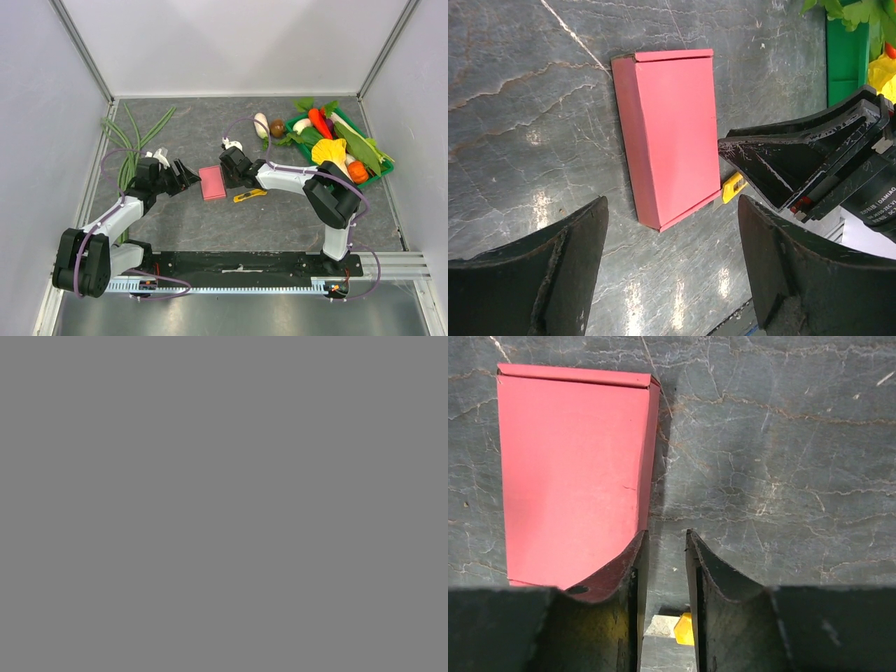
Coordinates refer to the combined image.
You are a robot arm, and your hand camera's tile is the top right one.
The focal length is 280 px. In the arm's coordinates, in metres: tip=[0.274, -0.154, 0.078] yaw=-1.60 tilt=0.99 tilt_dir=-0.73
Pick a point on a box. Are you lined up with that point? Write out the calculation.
Box: pixel (668, 133)
Where the gripper would land, going straight down: (603, 183)
Error right in the picture ≈ 0.038 m
Error up in the picture ≈ 0.035 m
Picture right, in the arm's axes = (cos(yaw), sin(yaw)) = (cos(-1.60), sin(-1.60)) = (-0.029, -1.000)
Picture up, in the arm's axes = (-sin(yaw), cos(yaw)) = (1.000, -0.029)
Move = error right × picture right + error up × picture up = 0.038 × (-0.029, -1.000) + 0.035 × (1.000, -0.029) = (0.034, -0.039) m
New position = tip + move = (0.274, -0.154) + (0.034, -0.039) = (0.308, -0.193) m
Length of the move = √(0.034² + (-0.039)²) = 0.052 m
Lined up (within 0.02 m)? 0.052 ≥ 0.02, so no
